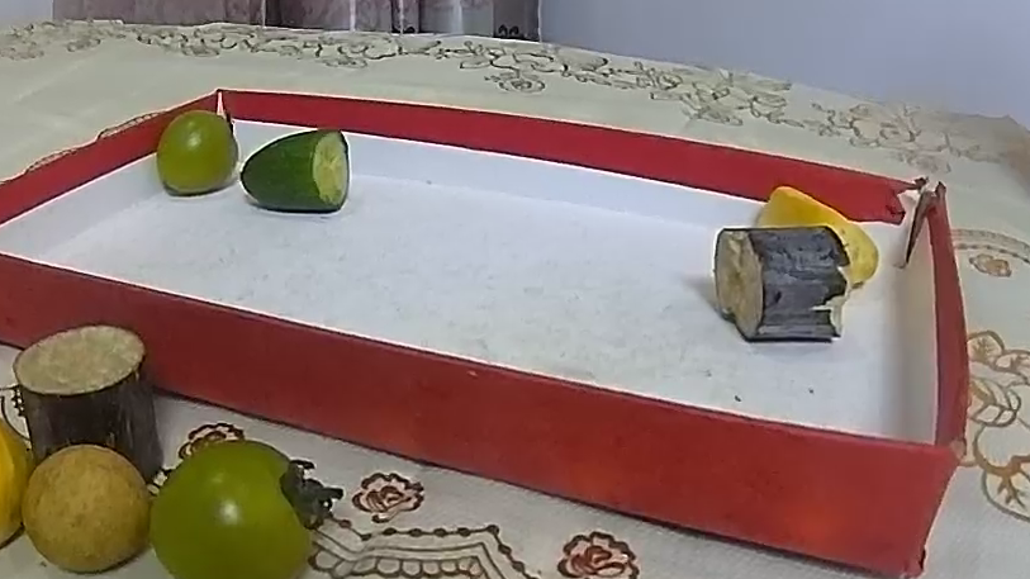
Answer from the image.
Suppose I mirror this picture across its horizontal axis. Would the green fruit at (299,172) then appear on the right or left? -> left
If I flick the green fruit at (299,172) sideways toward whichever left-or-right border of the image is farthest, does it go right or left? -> right
